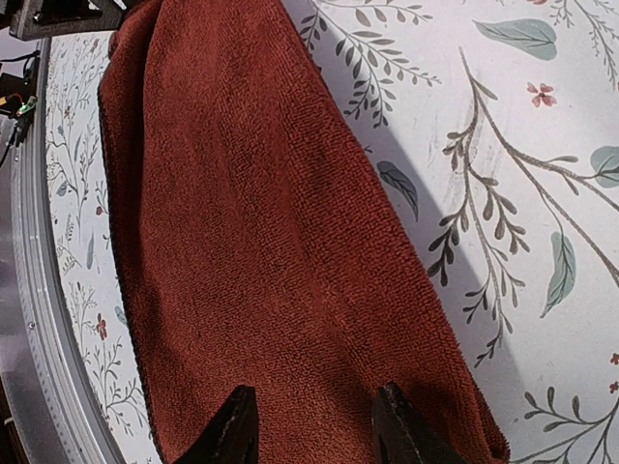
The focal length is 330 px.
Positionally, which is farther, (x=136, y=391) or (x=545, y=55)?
(x=136, y=391)

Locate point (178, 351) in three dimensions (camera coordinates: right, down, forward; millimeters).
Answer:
(-65, 59, 145)

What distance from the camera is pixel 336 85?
0.419 feet

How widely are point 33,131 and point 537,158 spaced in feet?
1.819

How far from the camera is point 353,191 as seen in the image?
0.338ft

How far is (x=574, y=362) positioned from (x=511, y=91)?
97 millimetres

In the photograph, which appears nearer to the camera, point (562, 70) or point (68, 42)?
point (562, 70)

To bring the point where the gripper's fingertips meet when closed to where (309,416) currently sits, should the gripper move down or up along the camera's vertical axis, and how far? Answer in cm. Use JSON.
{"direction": "down", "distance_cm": 1.8}

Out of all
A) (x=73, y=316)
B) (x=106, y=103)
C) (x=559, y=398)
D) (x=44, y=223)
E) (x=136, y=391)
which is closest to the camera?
(x=559, y=398)

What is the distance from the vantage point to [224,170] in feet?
0.442

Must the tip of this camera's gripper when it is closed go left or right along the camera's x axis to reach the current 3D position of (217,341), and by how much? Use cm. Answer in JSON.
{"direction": "left", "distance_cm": 4.2}

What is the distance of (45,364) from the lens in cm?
26.3

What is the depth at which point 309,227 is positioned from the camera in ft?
0.362

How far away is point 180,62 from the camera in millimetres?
153

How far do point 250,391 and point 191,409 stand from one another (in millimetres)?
65

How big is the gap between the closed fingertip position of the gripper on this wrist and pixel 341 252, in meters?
0.047

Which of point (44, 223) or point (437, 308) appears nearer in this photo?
point (437, 308)

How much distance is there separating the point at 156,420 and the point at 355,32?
7.98 inches

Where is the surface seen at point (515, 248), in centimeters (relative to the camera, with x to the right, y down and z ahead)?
(6.7, 0.6, 9.4)

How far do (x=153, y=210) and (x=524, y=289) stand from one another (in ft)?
0.549

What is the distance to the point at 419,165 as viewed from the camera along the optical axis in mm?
111

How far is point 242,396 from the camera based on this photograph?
8.5cm

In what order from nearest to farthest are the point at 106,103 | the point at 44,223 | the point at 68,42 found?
the point at 106,103 < the point at 44,223 < the point at 68,42

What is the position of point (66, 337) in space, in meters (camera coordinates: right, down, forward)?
(-0.244, 0.108, 0.254)

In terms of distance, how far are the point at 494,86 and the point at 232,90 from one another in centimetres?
10.6

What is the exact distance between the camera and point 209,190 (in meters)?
0.141

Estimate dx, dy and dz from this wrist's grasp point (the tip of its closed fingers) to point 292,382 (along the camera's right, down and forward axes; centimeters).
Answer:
(-0.8, 0.5, 2.2)
